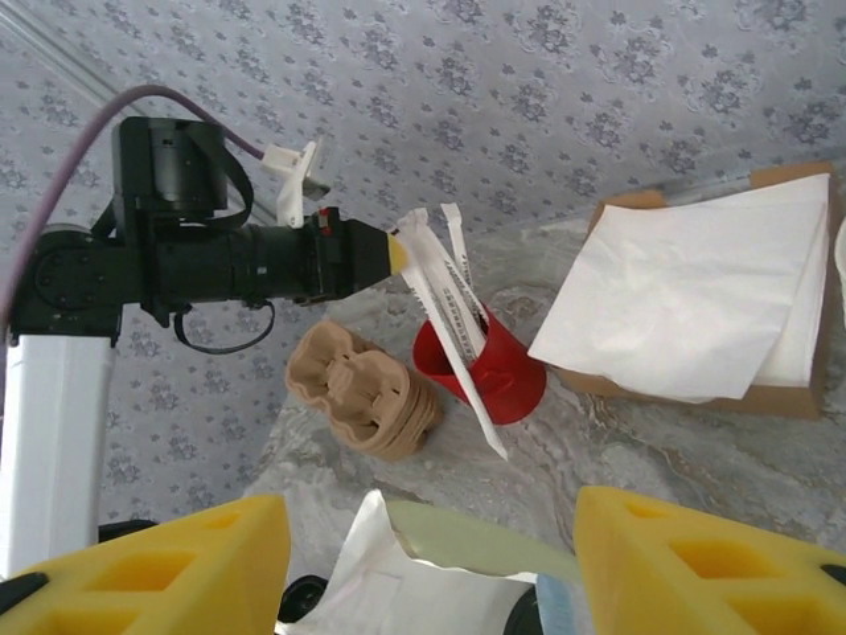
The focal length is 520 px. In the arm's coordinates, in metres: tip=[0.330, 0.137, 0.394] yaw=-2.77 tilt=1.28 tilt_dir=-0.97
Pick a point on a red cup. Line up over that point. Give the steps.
Red cup: at (496, 377)
Spot straight below the gripper: below the image
Gap right in the image ≈ -0.132 m
Gap up in the image ≈ 0.261 m
Image right, in the arm's axes = (cos(yaw), sin(yaw)) = (cos(-2.77), sin(-2.77)) = (-0.932, -0.363)
Image up, in the arm's axes = (-sin(yaw), cos(yaw)) = (0.363, -0.932)
Move = gap right × image right + gap up × image up = -0.132 × (-0.932, -0.363) + 0.261 × (0.363, -0.932) = (0.218, -0.195) m
Target = tip + move = (0.330, 0.137) + (0.218, -0.195) = (0.548, -0.058) m
Length of the move = √(0.218² + (-0.195)²) = 0.292 m
Lined up before the move (within 0.02 m)? 0.292 ≥ 0.02, so no
